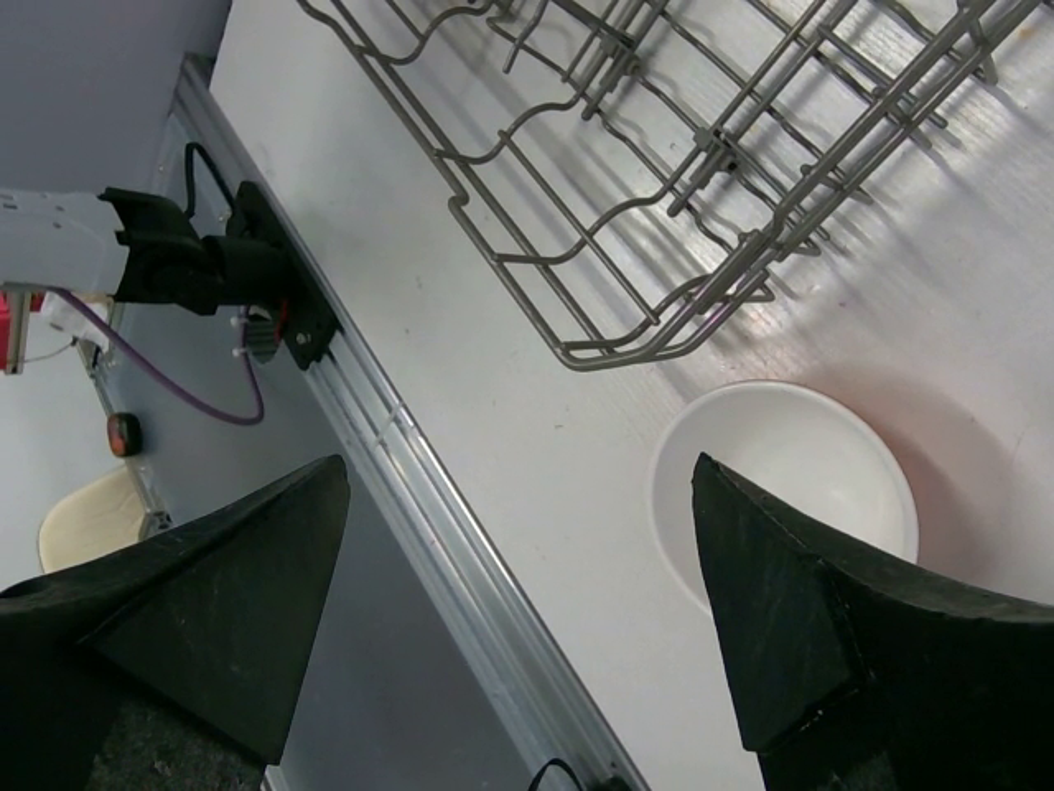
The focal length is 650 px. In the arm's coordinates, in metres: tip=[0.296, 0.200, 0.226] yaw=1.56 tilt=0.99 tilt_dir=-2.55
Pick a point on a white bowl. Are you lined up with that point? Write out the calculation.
White bowl: at (788, 437)
Spot straight below the gripper: (788, 401)
Offset right in the image ≈ -0.013 m
Offset up in the image ≈ -0.022 m
Image right, in the arm's axes = (cos(yaw), sin(yaw)) = (cos(1.56), sin(1.56)) = (0.011, 1.000)
Image up, in the arm's axes = (-sin(yaw), cos(yaw)) = (-1.000, 0.011)
Move = offset right × image right + offset up × image up = -0.013 × (0.011, 1.000) + (-0.022) × (-1.000, 0.011) = (0.022, -0.013) m
New position = tip + move = (0.296, 0.200) + (0.022, -0.013) = (0.318, 0.187) m
Length of the move = √(0.022² + (-0.013)²) = 0.026 m
Lined up (within 0.02 m)? 0.026 ≥ 0.02, so no
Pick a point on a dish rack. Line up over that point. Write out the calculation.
Dish rack: at (736, 157)
Spot straight below the gripper: (788, 401)
Offset right in the image ≈ -0.044 m
Offset up in the image ≈ 0.116 m
Image right, in the arm's axes = (cos(yaw), sin(yaw)) = (cos(1.56), sin(1.56)) = (0.011, 1.000)
Image up, in the arm's axes = (-sin(yaw), cos(yaw)) = (-1.000, 0.011)
Move = offset right × image right + offset up × image up = -0.044 × (0.011, 1.000) + 0.116 × (-1.000, 0.011) = (-0.116, -0.043) m
New position = tip + move = (0.296, 0.200) + (-0.116, -0.043) = (0.180, 0.157) m
Length of the move = √((-0.116)² + (-0.043)²) = 0.124 m
Lined up before moving (within 0.02 m)? 0.124 ≥ 0.02, so no
